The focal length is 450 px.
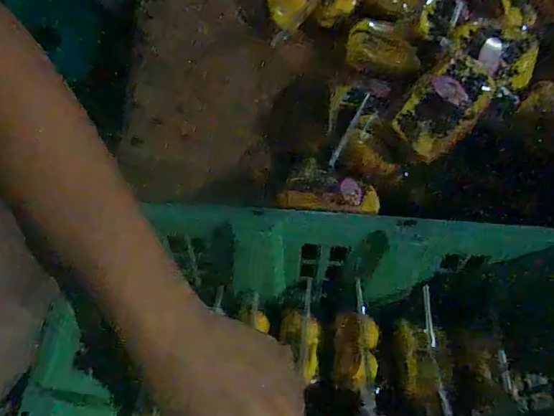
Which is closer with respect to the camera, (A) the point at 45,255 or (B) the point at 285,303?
(A) the point at 45,255

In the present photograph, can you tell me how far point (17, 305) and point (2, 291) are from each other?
1.4 cm

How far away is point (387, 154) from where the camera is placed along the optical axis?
17.93 inches

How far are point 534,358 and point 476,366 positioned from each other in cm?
4.6

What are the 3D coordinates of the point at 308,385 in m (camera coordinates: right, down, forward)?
(0.027, 0.150, 0.376)

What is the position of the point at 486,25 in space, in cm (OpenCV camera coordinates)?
(21.8, -18.9, 46.2)

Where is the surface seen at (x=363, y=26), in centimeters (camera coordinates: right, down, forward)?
(10.8, -22.7, 55.6)

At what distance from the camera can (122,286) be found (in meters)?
0.319

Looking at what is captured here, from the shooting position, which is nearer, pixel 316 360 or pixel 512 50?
pixel 316 360

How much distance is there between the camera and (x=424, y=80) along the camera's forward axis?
1.469 feet

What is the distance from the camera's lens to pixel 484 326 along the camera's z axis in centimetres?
37.8

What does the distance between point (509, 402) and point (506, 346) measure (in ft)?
0.145

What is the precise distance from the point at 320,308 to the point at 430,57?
0.304 meters

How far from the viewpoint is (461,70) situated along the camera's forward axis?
1.456ft

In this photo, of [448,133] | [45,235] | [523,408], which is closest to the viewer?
[45,235]

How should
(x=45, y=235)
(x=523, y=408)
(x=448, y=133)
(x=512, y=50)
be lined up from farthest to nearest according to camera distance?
(x=512, y=50)
(x=448, y=133)
(x=523, y=408)
(x=45, y=235)

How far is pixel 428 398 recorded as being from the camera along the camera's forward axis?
14.72 inches

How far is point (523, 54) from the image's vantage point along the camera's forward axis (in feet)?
1.616

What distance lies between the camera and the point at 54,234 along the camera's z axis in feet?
0.997

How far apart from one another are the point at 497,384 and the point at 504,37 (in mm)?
361

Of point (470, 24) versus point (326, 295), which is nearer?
point (326, 295)

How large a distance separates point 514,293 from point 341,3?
38.4 cm

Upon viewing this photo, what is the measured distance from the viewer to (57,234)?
30.5 centimetres
